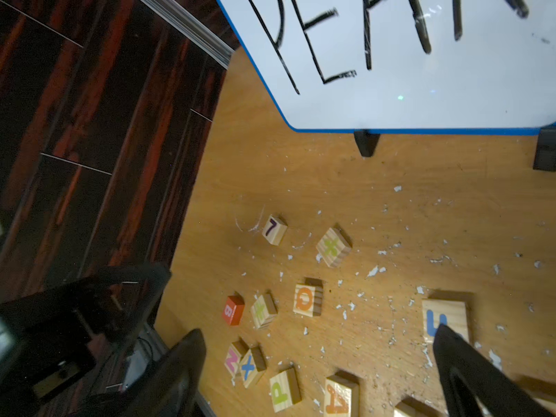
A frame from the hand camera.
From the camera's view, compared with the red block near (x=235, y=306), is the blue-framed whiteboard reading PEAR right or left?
Right

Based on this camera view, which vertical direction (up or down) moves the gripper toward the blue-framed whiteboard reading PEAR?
Up

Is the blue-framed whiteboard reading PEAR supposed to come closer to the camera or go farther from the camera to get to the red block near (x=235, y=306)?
Farther

